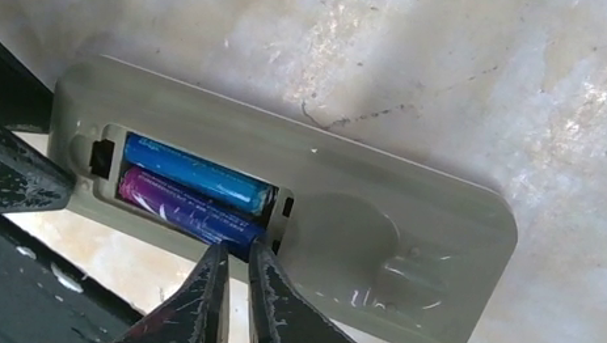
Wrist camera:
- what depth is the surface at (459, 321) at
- roughly 5.9 inches
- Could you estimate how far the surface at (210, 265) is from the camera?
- roughly 4.8 inches
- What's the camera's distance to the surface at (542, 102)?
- roughly 5.8 inches
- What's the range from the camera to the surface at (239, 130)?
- roughly 5.8 inches
